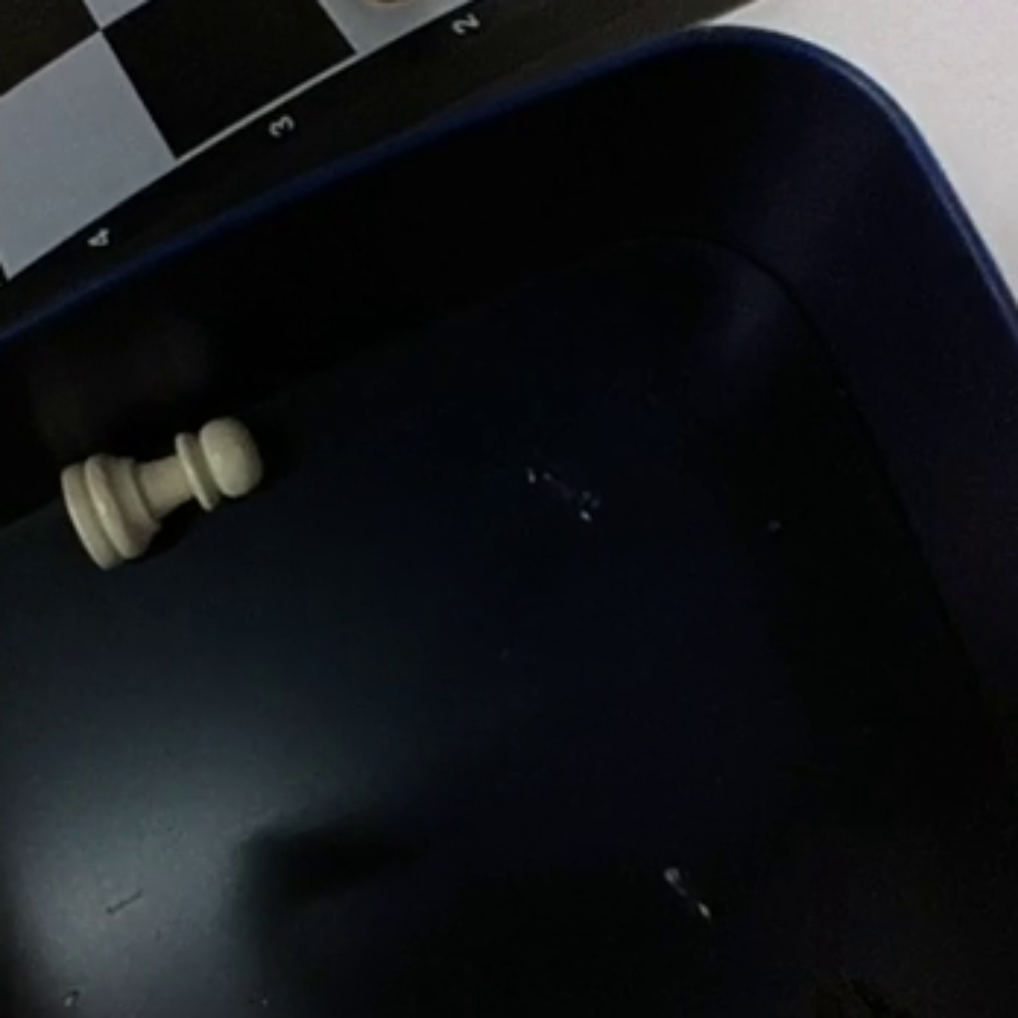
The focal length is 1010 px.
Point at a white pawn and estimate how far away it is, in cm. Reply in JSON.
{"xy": [121, 498], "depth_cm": 13.7}
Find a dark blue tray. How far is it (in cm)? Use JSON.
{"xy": [662, 659], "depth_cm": 13.7}
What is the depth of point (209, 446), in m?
0.137
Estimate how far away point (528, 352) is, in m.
0.144
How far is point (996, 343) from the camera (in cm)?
8.3
